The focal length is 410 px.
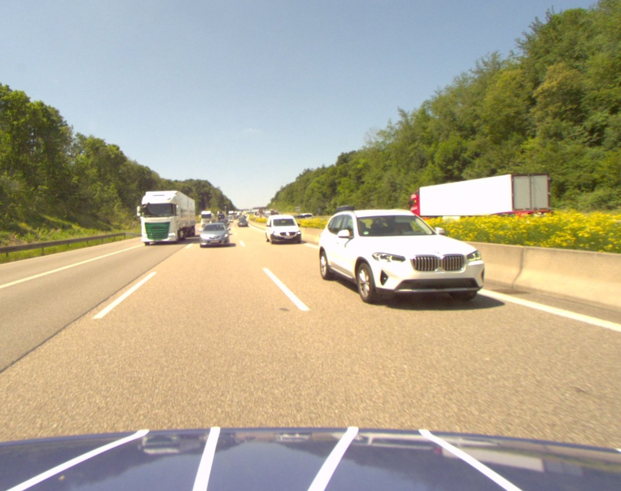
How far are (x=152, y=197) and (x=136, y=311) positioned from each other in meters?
22.0

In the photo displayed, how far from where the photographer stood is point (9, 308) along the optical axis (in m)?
7.26

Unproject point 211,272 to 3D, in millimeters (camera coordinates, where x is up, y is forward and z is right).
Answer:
(-873, 12787, -3341)

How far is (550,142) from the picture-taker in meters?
50.9

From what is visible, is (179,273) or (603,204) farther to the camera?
(603,204)

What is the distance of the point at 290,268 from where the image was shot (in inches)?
542

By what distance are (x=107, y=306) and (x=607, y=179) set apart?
46104mm

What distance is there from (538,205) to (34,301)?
30376 millimetres

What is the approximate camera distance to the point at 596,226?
8.90 meters

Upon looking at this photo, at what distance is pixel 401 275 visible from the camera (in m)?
8.51

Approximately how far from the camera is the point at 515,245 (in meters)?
10.5

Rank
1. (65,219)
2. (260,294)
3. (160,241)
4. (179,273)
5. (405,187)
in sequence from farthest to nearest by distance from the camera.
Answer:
(405,187) > (65,219) > (160,241) > (179,273) > (260,294)

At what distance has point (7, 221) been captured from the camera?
4643 cm

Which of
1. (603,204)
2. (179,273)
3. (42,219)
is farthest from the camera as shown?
(42,219)

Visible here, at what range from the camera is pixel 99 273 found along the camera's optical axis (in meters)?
12.7

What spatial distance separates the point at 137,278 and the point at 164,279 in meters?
0.91

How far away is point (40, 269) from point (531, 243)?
15.5 meters

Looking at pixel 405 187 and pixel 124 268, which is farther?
pixel 405 187

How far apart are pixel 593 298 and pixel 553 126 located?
5201 cm

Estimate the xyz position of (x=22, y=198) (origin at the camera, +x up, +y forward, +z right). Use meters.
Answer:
(7.71, 59.12, -48.90)

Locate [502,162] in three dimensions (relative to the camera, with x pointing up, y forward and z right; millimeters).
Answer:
(10527, 57800, 22589)

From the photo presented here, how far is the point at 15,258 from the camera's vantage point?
17396 millimetres

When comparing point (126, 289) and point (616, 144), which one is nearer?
point (126, 289)
